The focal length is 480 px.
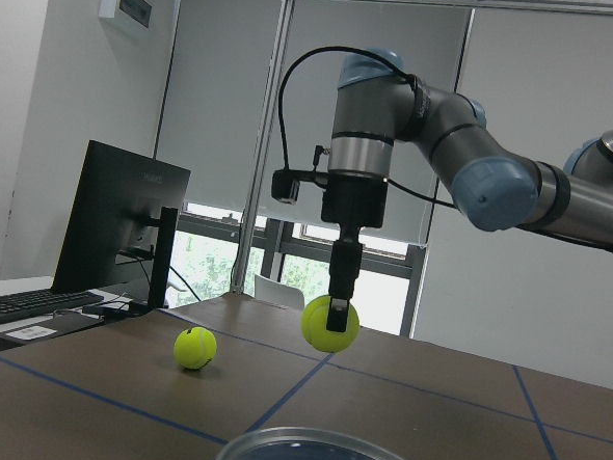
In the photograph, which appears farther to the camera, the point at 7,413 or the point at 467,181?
the point at 7,413

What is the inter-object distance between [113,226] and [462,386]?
2.683ft

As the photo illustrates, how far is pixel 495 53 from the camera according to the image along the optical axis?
2349 mm

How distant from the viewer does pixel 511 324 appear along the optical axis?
2.277 m

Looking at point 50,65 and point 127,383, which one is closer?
point 127,383

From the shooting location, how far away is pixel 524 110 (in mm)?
2304

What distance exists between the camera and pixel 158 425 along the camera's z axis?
1.935 ft

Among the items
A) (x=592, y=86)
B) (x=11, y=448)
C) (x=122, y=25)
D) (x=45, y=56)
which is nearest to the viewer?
(x=11, y=448)

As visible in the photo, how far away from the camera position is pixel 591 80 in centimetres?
222.4

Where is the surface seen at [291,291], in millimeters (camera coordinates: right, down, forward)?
(-68, 276, 2174)

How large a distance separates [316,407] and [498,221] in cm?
40.3

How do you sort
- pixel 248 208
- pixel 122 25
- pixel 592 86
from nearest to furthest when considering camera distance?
pixel 248 208, pixel 592 86, pixel 122 25

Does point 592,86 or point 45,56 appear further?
point 592,86

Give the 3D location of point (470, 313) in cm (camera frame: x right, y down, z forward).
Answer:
(79.4, 40.3, 233.3)

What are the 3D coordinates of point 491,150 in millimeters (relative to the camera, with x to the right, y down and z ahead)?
(199, -86, 513)

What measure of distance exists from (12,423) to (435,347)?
0.971 meters

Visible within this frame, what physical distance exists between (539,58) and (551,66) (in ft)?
0.220

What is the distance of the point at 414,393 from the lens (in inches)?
34.56

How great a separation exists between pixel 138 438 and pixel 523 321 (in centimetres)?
210.7

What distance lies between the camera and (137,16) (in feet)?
8.379

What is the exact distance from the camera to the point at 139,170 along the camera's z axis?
114.8 cm

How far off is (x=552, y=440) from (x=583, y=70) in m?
2.040

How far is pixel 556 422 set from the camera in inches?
33.99
